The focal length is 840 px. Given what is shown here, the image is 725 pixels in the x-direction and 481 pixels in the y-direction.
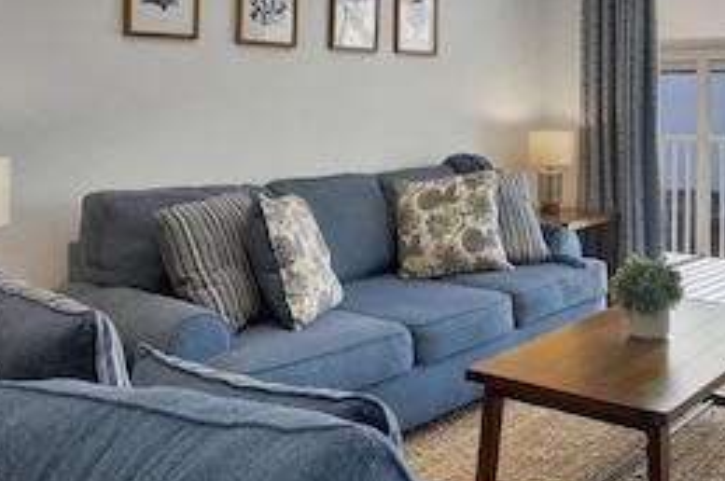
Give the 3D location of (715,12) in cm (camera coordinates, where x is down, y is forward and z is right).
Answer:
(-169, 576, 261)

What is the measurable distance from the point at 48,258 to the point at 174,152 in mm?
601

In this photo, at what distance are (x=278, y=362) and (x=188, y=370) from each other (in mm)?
1456

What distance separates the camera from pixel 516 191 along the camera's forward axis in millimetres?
4076

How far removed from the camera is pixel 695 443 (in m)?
2.95

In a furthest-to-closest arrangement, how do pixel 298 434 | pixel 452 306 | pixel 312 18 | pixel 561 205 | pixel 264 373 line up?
pixel 561 205 → pixel 312 18 → pixel 452 306 → pixel 264 373 → pixel 298 434

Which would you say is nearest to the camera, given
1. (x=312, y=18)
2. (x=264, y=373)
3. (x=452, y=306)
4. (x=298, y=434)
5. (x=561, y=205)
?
(x=298, y=434)

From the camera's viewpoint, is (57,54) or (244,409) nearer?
(244,409)

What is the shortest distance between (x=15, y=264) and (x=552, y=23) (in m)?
3.31

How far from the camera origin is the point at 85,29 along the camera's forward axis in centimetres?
339

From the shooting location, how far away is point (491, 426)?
98.3 inches

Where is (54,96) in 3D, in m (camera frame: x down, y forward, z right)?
(-0.55, 3.35, -1.07)

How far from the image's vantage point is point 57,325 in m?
1.48

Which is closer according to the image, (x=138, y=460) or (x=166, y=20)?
(x=138, y=460)

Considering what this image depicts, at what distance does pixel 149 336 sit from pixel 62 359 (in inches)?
52.0

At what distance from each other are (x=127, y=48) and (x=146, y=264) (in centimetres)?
90

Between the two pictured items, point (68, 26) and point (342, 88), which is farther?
point (342, 88)

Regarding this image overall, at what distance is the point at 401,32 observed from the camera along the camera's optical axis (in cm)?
440

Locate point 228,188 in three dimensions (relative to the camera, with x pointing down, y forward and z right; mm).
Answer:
(-222, 3538, -497)

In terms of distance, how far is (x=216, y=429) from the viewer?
0.81m

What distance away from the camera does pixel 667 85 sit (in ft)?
20.5

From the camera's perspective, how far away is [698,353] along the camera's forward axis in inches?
99.7

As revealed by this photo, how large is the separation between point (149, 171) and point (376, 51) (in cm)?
131
